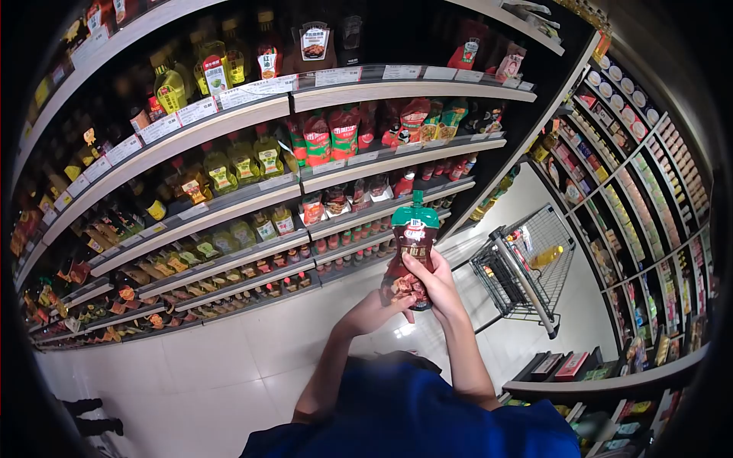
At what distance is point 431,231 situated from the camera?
36.8 cm

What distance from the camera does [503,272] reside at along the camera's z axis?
3.420ft

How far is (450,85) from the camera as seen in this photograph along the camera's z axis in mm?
502

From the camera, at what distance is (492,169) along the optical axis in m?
1.092

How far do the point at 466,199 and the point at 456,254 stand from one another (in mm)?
716

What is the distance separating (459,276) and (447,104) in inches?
62.20

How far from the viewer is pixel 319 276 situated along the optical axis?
1.494 meters

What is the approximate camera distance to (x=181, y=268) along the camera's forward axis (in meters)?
0.706

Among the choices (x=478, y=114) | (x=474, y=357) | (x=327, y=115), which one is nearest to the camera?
(x=474, y=357)

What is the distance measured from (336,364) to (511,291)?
1050 mm

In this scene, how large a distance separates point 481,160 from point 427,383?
1.076 m

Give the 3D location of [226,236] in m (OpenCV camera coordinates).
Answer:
(-0.519, 0.042, 0.725)

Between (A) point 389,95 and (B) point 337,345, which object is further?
(A) point 389,95

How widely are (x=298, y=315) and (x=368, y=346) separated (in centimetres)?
57.2

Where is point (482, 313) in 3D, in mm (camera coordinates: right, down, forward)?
(942, 756, 1742)

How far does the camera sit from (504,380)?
1513mm

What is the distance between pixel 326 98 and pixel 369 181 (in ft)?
1.864

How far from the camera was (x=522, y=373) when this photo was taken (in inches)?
56.42

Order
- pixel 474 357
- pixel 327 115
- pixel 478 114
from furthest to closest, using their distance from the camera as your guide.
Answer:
pixel 478 114, pixel 327 115, pixel 474 357

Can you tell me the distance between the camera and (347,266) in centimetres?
157.0

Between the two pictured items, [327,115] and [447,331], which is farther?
[327,115]

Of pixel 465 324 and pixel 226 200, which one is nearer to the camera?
pixel 465 324

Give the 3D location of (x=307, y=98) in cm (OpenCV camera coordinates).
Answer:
(-12.2, -23.9, 38.5)
